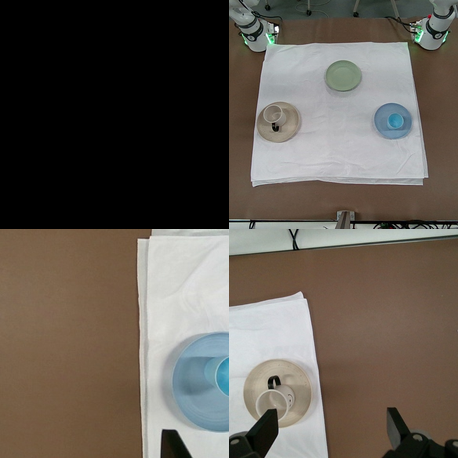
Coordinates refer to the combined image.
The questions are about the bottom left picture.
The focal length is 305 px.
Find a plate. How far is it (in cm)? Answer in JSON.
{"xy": [197, 401], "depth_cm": 60.8}
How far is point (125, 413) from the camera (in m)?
0.621
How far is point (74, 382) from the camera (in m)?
0.621
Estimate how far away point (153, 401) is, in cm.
61.8
